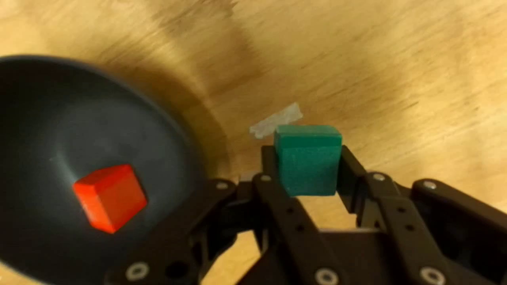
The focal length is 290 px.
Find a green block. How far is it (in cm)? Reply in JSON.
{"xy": [311, 170], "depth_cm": 15.2}
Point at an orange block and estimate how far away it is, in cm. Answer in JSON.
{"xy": [110, 197], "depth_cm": 21.8}
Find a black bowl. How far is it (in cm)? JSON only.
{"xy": [95, 126], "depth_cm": 22.9}
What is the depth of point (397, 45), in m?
0.20
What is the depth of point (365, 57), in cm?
20.1
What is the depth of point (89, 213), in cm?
22.0
